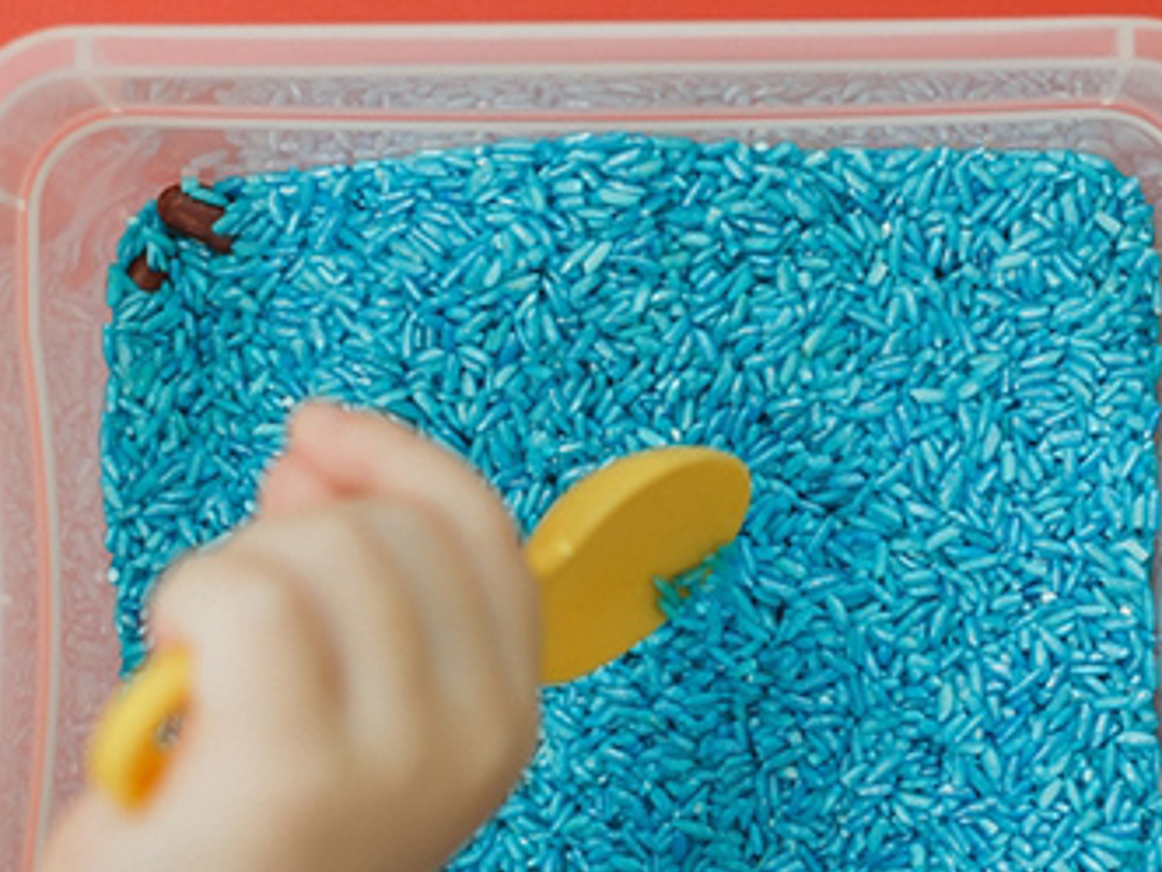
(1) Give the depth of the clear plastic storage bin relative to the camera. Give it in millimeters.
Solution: 422 mm.
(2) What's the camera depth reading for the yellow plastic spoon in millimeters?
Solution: 388 mm.
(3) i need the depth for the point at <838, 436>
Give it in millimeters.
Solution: 440 mm.
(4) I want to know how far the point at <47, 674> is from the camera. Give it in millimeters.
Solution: 421 mm.
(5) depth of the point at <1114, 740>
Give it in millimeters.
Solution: 431 mm.
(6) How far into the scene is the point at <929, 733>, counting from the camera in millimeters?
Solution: 437 mm.
